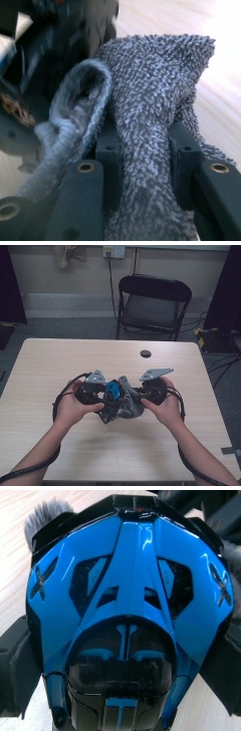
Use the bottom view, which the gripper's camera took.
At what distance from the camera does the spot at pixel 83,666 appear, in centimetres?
7.2 centimetres

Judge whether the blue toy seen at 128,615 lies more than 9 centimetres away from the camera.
No

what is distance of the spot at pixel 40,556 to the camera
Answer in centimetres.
6.2 centimetres

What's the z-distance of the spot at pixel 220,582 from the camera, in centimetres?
6.7 centimetres

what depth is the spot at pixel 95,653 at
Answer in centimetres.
7.0 centimetres

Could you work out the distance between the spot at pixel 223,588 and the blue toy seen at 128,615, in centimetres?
3.0 centimetres

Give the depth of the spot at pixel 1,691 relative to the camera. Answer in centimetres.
6.5 centimetres

